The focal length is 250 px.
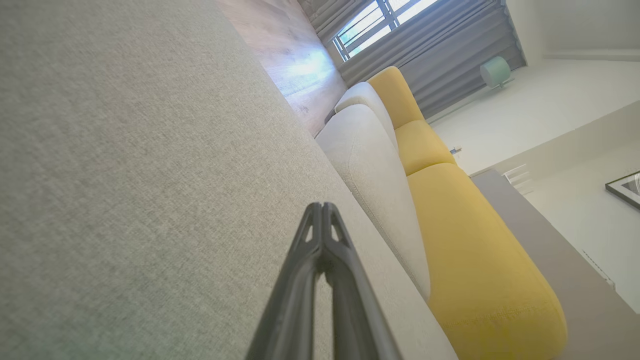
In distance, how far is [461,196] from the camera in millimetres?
1214

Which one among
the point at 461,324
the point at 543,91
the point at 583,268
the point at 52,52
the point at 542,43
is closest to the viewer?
the point at 52,52

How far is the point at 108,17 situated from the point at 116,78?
58 mm

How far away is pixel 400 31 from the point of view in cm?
307.7

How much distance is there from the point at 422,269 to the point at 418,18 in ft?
11.068

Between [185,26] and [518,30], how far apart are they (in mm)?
3971

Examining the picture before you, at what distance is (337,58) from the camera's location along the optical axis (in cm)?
336.1

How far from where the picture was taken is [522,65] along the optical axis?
2983mm

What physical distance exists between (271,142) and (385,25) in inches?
146.95

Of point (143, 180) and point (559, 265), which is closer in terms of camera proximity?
point (143, 180)

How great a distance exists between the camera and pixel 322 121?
174.8cm

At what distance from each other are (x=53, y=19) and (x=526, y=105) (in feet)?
9.717

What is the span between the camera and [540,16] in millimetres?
2658

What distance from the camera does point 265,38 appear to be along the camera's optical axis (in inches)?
59.39

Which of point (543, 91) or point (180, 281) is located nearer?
point (180, 281)

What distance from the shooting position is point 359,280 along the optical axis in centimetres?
6.7

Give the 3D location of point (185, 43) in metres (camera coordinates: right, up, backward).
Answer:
(-0.125, 0.138, -0.224)

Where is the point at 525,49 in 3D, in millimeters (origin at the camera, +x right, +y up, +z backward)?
(2508, 1715, -2850)

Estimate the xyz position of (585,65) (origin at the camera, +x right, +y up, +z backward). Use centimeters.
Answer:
(248.1, 116.8, -212.1)

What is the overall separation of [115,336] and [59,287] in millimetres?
30

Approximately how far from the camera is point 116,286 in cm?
10.8

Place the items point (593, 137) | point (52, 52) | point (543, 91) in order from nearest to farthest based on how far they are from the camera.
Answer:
point (52, 52) → point (593, 137) → point (543, 91)

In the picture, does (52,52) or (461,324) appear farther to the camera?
(461,324)
